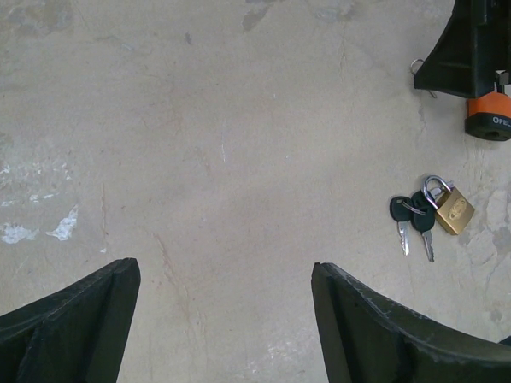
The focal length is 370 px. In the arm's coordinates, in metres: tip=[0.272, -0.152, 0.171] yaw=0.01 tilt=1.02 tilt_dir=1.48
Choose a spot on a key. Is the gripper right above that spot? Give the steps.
Key: pixel (400, 214)
Spot straight below the gripper: (198, 269)
Offset right in the image ≈ 0.186 m
Offset up in the image ≈ 0.052 m
Image right, in the arm's axes = (cos(yaw), sin(yaw)) = (cos(0.01), sin(0.01)) = (1.000, 0.010)
Image up, in the arm's axes = (-sin(yaw), cos(yaw)) = (-0.010, 1.000)
Move = offset right × image right + offset up × image up = 0.186 × (1.000, 0.010) + 0.052 × (-0.010, 1.000) = (0.185, 0.054) m
Goal = tip + move = (0.272, -0.152) + (0.185, 0.054) = (0.457, -0.098) m
Length of the move = √(0.185² + 0.054²) = 0.193 m
Lined up (within 0.02 m)? 0.193 ≥ 0.02, so no
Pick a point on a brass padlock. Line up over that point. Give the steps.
Brass padlock: pixel (453, 215)
Spot straight below the gripper: (198, 269)
Offset right in the image ≈ 0.237 m
Offset up in the image ≈ 0.052 m
Image right, in the arm's axes = (cos(yaw), sin(yaw)) = (cos(0.01), sin(0.01)) = (1.000, 0.010)
Image up, in the arm's axes = (-sin(yaw), cos(yaw)) = (-0.010, 1.000)
Move = offset right × image right + offset up × image up = 0.237 × (1.000, 0.010) + 0.052 × (-0.010, 1.000) = (0.236, 0.054) m
Goal = tip + move = (0.272, -0.152) + (0.236, 0.054) = (0.508, -0.098) m
Length of the move = √(0.236² + 0.054²) = 0.242 m
Lined up already (within 0.02 m)? 0.242 ≥ 0.02, so no
